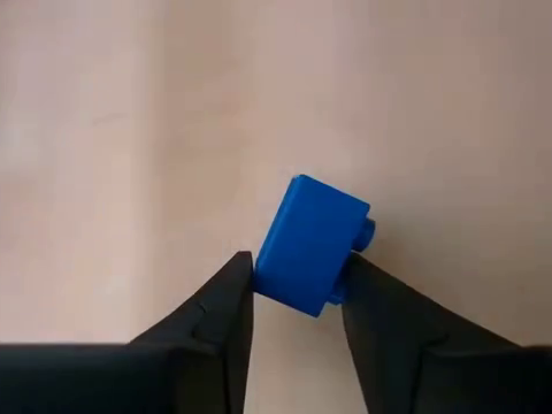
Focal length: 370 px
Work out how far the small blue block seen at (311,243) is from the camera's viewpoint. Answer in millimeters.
97 mm
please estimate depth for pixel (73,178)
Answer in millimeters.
172 mm
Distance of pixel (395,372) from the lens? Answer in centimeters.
7.0 cm
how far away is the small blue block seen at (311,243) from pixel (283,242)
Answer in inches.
0.3 in
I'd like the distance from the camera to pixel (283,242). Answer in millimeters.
97 mm
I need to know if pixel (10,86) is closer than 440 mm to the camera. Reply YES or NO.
YES
